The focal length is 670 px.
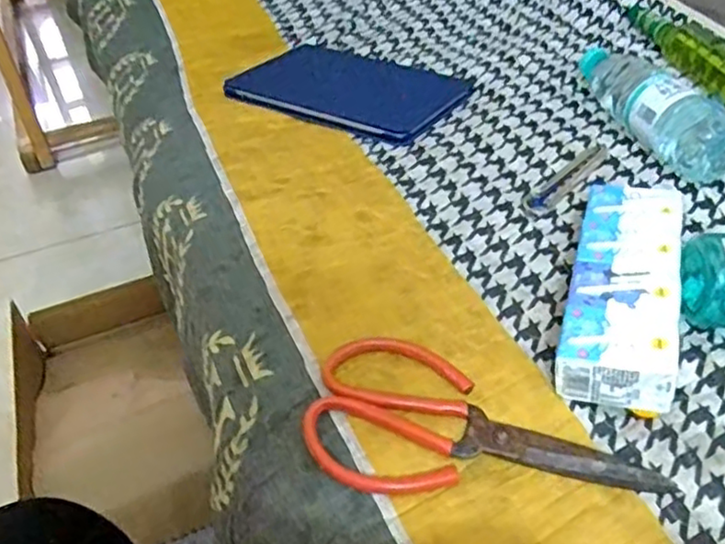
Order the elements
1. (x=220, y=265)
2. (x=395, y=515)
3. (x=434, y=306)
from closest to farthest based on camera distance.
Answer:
(x=395, y=515)
(x=434, y=306)
(x=220, y=265)

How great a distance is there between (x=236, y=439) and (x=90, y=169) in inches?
44.17

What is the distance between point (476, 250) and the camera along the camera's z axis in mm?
557

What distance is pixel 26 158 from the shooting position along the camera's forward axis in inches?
55.71

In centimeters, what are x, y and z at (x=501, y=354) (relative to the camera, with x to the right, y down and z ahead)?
(9.9, 5.9, 47.7)

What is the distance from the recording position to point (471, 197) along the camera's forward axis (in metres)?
0.611

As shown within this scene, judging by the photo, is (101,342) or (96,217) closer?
(101,342)

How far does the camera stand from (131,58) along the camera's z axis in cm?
95.5

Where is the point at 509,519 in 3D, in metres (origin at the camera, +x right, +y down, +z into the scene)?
(0.086, 0.144, 0.389)

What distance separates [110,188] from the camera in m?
1.335

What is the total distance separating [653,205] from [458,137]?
0.733 feet

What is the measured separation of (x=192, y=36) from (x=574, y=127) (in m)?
0.589

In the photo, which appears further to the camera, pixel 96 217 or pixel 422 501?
pixel 96 217

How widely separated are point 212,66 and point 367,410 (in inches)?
23.26

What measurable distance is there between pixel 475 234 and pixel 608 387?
189mm

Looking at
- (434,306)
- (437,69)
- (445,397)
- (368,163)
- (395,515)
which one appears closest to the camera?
(395,515)

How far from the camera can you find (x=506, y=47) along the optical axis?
2.849 ft

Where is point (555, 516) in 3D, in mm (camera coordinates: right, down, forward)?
(113, 144, 391)

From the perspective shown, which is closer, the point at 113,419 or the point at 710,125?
the point at 710,125

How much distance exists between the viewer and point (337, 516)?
0.405 metres

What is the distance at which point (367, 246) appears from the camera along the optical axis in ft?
1.823

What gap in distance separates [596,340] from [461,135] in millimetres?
325

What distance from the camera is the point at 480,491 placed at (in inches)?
15.75
